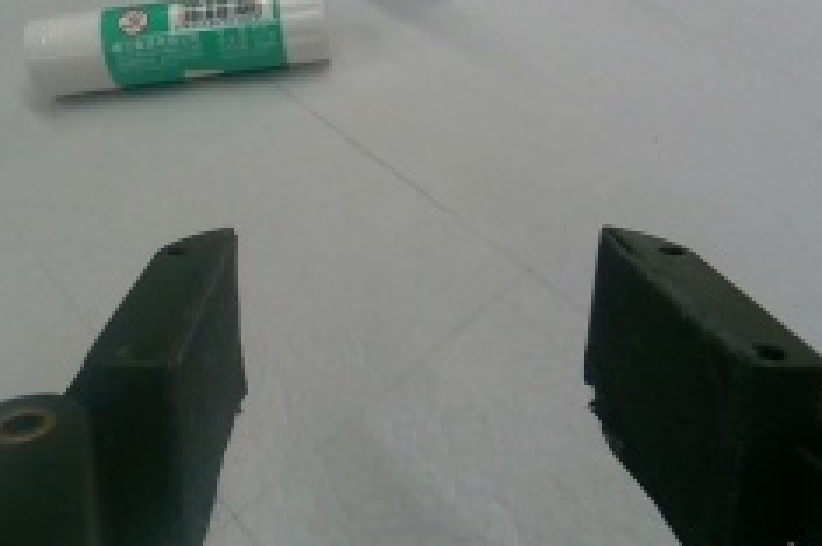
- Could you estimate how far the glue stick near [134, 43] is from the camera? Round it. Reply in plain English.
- It's roughly 24 centimeters from the lens.
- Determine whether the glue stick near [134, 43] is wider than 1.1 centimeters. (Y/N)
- Y.
